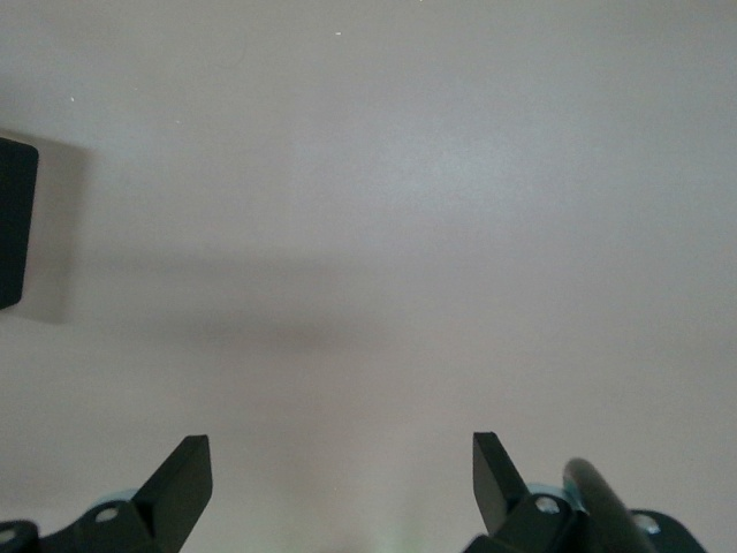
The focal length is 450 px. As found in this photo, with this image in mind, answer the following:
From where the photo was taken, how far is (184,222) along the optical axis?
0.612 m

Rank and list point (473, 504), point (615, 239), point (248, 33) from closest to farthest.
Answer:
point (248, 33), point (615, 239), point (473, 504)

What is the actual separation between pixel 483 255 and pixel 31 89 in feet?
2.108

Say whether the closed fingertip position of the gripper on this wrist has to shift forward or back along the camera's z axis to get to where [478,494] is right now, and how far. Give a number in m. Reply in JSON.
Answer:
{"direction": "back", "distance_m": 0.023}

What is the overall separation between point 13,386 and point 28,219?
25.1 cm

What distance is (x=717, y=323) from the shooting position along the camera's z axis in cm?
63.1

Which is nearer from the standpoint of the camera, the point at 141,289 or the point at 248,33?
the point at 248,33

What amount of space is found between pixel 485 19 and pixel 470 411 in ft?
1.761

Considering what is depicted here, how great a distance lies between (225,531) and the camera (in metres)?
0.685

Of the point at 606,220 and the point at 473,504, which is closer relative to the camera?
the point at 606,220

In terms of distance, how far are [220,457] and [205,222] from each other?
1.147ft

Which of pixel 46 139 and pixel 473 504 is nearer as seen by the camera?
pixel 46 139

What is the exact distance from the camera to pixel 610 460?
2.183 ft

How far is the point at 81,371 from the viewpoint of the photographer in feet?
2.116

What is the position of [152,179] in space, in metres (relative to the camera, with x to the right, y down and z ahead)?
(-0.298, -0.135, 0.602)

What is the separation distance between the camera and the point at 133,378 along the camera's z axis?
0.647m

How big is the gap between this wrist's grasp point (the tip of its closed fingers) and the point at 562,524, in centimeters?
8.5

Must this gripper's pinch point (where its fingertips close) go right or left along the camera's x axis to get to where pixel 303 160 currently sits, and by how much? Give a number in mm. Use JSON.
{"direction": "left", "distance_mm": 81}

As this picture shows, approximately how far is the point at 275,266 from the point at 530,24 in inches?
18.17

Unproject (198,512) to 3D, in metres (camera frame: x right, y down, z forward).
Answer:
(-0.054, 0.073, 0.138)

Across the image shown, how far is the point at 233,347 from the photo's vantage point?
0.639 metres

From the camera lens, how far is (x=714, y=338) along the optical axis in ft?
2.083

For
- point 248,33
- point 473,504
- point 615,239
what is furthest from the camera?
point 473,504

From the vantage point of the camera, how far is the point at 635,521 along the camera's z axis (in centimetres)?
9.6

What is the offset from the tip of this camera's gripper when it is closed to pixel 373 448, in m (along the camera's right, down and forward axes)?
(0.014, 0.194, 0.499)

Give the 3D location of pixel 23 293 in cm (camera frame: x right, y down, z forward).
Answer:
(-49.3, 2.1, 62.5)

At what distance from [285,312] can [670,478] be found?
0.632 m
